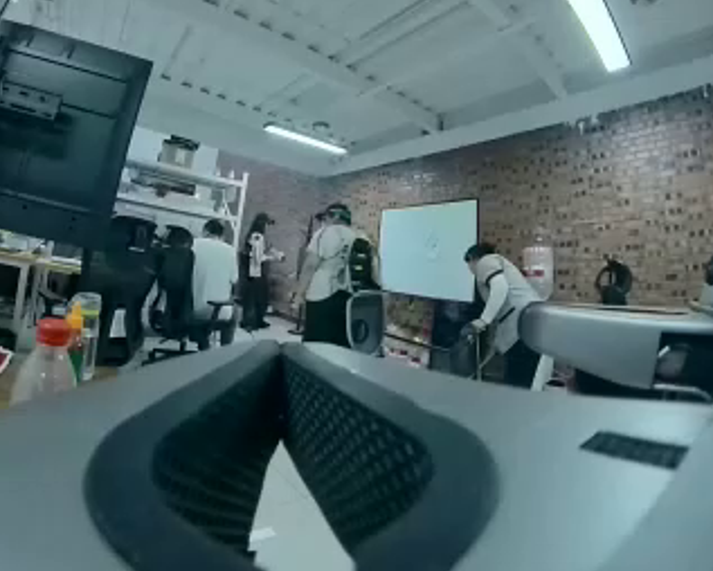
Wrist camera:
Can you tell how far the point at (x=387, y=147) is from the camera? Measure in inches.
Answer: 174.9
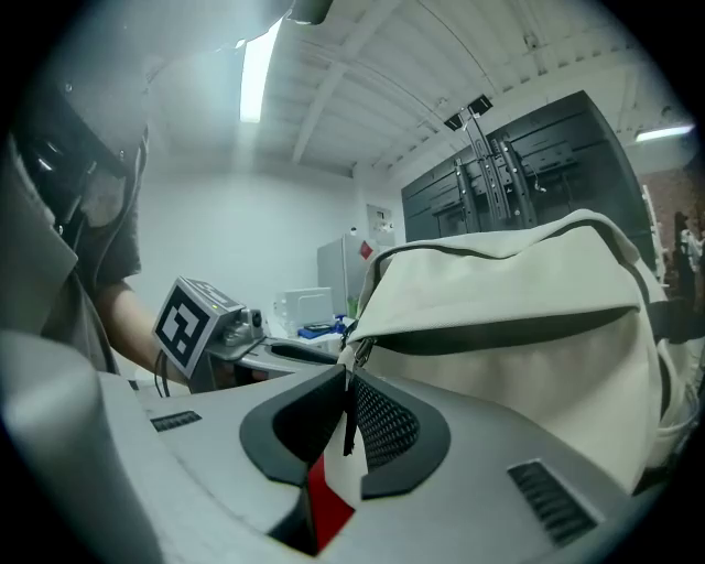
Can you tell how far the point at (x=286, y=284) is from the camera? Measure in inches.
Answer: 73.2
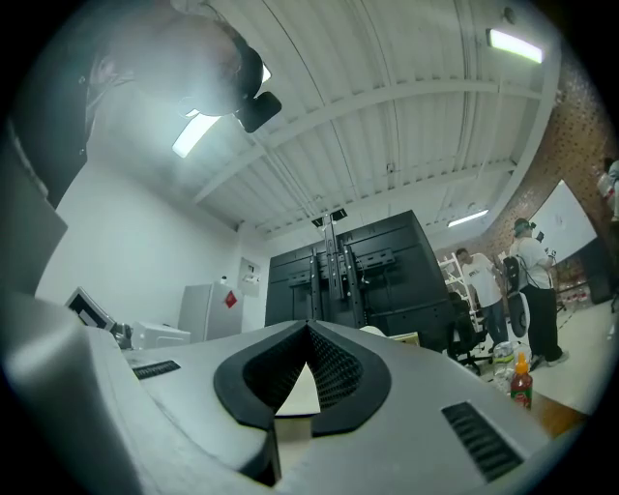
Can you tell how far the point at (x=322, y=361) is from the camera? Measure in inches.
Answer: 3.1
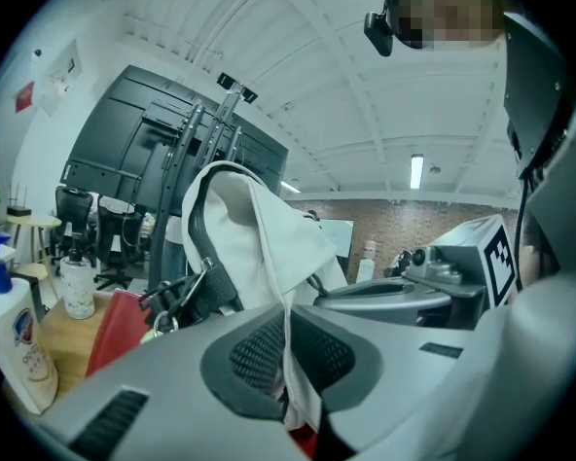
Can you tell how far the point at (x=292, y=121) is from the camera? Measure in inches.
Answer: 84.9
